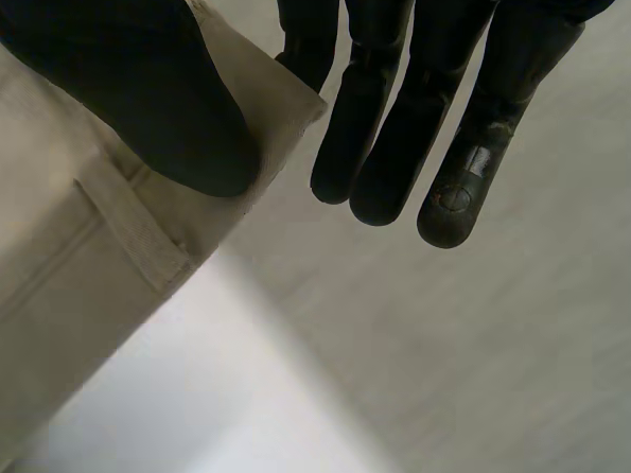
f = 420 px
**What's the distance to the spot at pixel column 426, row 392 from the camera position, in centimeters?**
60.6

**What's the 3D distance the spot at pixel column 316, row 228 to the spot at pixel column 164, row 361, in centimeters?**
30.9

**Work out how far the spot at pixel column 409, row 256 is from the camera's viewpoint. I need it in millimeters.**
600

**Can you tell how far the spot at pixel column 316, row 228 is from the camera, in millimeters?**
640

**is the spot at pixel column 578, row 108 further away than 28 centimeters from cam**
Yes

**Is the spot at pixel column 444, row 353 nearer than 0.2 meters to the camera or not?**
No

